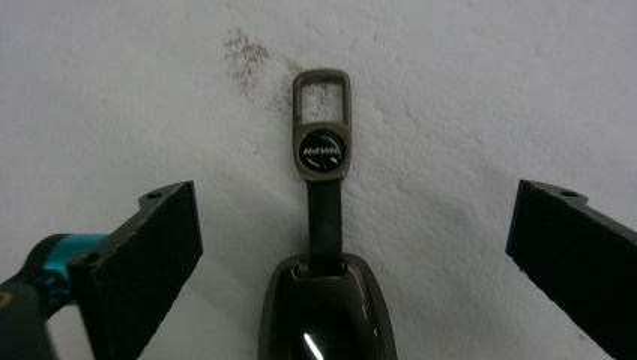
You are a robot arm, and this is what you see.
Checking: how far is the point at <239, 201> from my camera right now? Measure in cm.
11.9 centimeters.
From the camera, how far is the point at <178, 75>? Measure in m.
0.129 meters.
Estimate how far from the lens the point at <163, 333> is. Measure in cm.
11.3 centimeters.
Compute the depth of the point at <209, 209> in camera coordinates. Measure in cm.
11.9 centimeters.
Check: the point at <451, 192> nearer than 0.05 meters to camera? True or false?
False.
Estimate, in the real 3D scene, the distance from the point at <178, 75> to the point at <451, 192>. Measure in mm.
114 millimeters.
